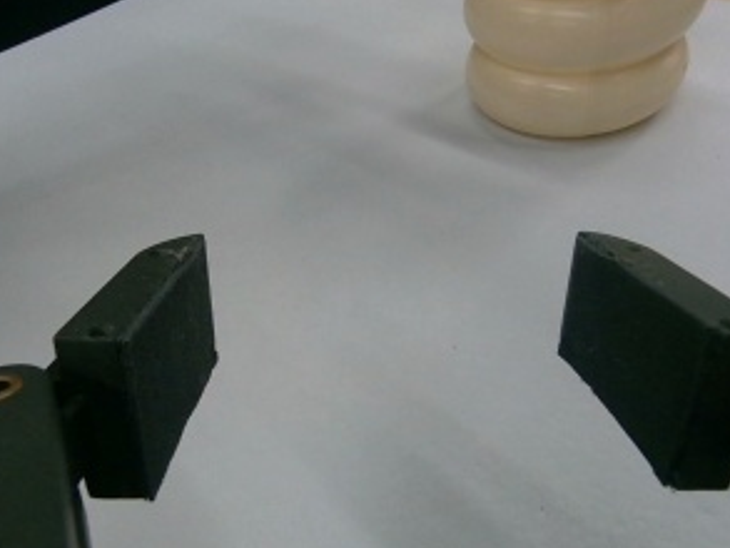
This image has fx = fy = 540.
**Question:** Give the depth of the surface at (621, 115) relative to the camera. (Unit: mm) Just the number.
**Answer:** 246

**Question:** So how far is the surface at (302, 205) from the surface at (576, 384) (mm)? Just the number.
**Answer:** 146

**Question:** The surface at (305, 367) is less than 94 mm from camera, true? Write 1 for yes and 0 for no.
**Answer:** 0

**Question:** Looking at this photo, would you say the surface at (576, 384) is nearer to the camera than the surface at (36, 168)? Write 1 for yes and 0 for no.
**Answer:** 1

